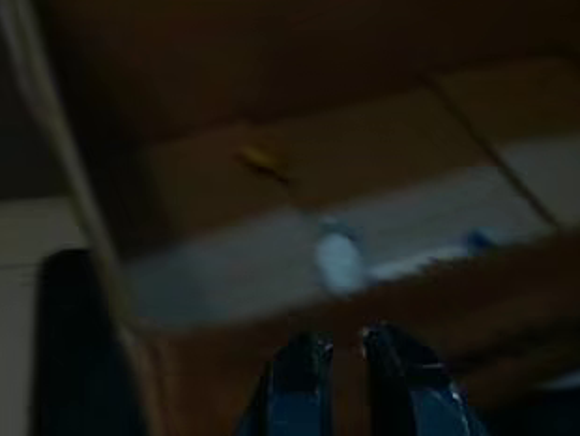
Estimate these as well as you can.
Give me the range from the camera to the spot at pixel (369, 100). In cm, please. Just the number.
56.8

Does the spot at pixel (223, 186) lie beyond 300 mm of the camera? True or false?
True.

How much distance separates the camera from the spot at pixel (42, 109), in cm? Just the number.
33.1

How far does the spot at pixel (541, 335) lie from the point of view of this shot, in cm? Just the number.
32.8

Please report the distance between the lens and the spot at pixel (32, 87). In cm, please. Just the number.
34.2

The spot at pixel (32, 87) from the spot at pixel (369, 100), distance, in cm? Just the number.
28.7

